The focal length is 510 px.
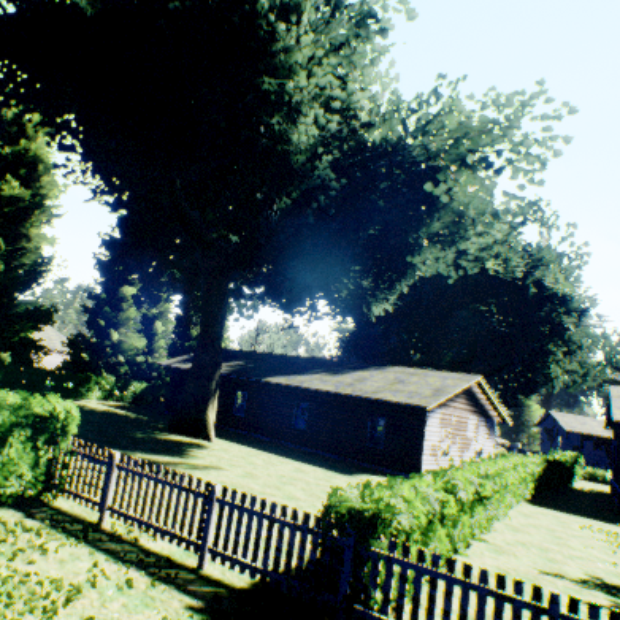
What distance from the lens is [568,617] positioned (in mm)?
6379

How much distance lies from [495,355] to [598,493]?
15625 millimetres

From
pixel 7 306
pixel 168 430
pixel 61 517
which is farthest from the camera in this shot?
pixel 7 306

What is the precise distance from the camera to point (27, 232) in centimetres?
3765

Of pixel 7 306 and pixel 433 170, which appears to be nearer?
pixel 433 170

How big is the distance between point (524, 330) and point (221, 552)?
39.3m

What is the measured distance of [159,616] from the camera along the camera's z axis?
21.5 feet

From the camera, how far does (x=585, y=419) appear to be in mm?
74666

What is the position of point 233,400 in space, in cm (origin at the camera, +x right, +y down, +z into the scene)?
(-527, 603, 3379)

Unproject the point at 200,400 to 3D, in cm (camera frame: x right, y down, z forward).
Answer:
(-597, 482, 2675)

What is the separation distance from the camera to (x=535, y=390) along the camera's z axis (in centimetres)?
4712

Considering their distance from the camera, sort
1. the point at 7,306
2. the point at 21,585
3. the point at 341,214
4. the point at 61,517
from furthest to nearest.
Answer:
the point at 7,306, the point at 341,214, the point at 61,517, the point at 21,585

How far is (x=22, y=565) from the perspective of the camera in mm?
7066

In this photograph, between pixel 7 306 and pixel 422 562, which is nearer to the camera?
pixel 422 562

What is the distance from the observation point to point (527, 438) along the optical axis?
84850 millimetres

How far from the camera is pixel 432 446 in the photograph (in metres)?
26.7

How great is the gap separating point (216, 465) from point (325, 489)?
162 inches

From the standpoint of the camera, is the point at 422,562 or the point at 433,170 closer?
the point at 422,562

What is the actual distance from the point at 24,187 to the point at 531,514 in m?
40.6

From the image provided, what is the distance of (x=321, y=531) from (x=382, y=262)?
19696mm

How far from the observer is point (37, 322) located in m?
38.4

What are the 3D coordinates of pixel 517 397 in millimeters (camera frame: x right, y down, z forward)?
(18805, 8002, 50366)

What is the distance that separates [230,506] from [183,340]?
43.4 m
